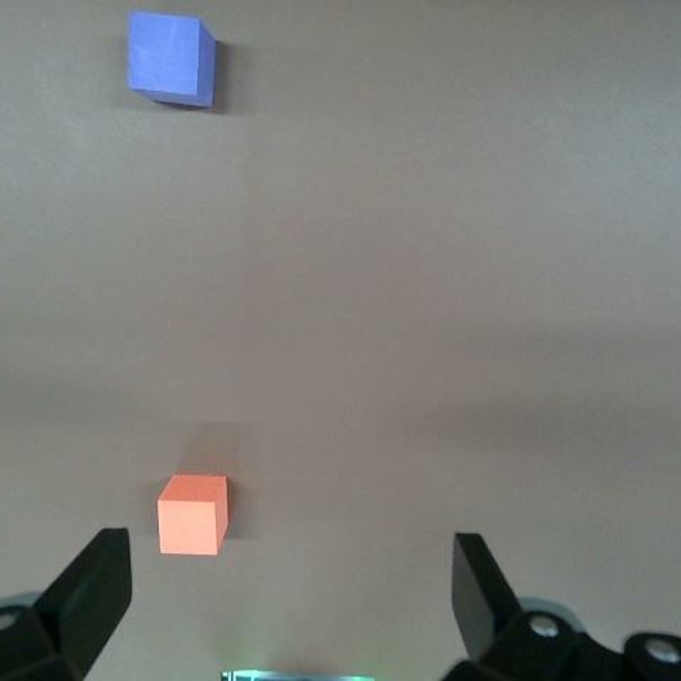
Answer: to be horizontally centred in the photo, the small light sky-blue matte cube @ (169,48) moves right.
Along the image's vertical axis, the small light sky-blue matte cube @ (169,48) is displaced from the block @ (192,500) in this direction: up.
